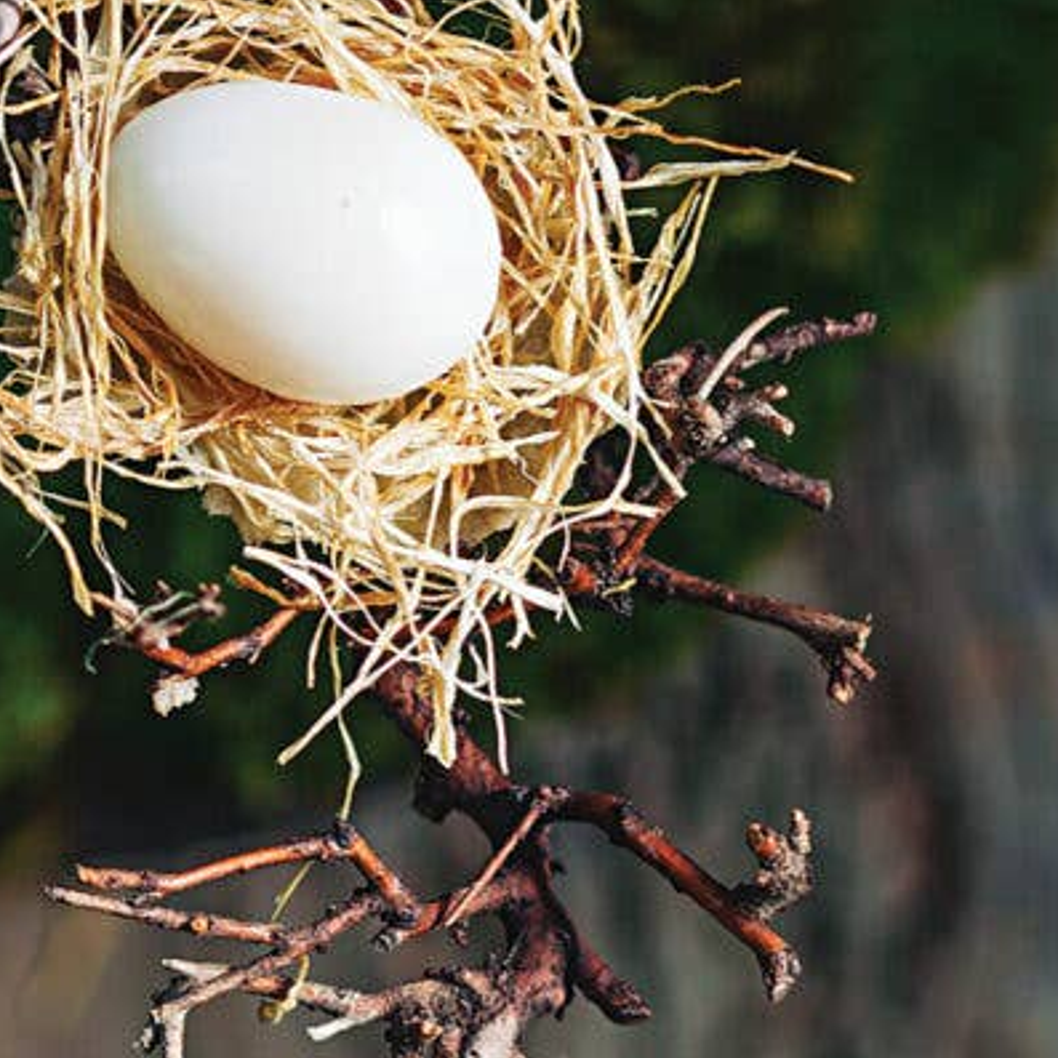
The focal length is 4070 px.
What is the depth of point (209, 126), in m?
0.408
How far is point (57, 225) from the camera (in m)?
0.412
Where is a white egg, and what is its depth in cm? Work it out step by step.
Location: (305, 238)
Edge pixels: (110, 158), (489, 313)
Apparent span = sqrt((489 - 110)^2 + (313 - 158)^2) = 409 px
True span ≈ 4.1 cm
Depth = focal length * true span / apparent span = 4070 * 4.1 / 409 = 40.8 cm
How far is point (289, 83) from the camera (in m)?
0.415
